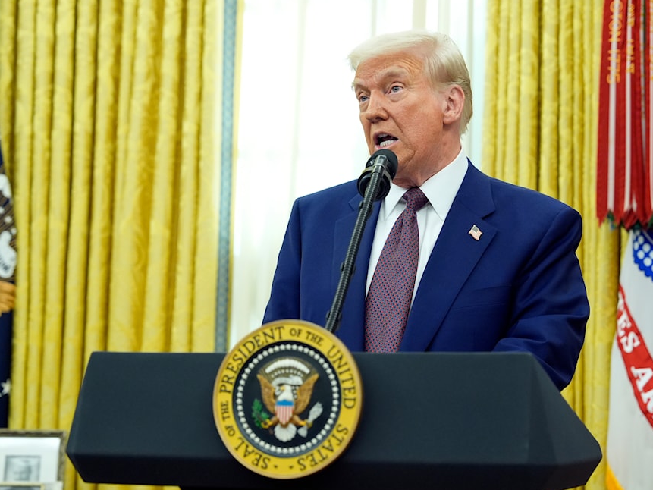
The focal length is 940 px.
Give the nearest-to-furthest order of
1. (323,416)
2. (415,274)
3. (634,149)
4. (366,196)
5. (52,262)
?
(323,416) → (366,196) → (415,274) → (634,149) → (52,262)

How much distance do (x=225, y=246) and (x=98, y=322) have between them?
605 mm

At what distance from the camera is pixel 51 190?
3907 mm

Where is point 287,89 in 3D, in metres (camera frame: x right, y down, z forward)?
(-0.16, -0.65, 3.94)

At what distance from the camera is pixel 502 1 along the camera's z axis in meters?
3.68

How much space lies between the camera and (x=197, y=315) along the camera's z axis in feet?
12.4

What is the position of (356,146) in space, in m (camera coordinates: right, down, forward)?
(0.12, -0.40, 3.85)

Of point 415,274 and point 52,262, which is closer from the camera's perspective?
point 415,274

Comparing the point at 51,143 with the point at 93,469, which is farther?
the point at 51,143

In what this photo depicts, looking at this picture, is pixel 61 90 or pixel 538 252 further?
pixel 61 90

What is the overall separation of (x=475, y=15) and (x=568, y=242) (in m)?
2.13

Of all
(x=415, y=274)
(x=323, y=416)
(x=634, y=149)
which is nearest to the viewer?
(x=323, y=416)

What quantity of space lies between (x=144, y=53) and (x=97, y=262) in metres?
0.88

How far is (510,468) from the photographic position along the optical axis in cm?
106

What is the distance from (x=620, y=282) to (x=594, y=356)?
286mm

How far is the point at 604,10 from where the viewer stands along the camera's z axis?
3345mm

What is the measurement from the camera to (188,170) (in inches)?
152

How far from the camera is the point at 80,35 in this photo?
396cm

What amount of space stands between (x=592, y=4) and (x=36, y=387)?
2.67 m

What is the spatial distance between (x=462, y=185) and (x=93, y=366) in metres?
1.03

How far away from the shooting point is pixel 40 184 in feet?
12.8

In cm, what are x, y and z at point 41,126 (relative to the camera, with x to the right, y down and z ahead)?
(-119, -50, 394)

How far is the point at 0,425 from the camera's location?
3.82m
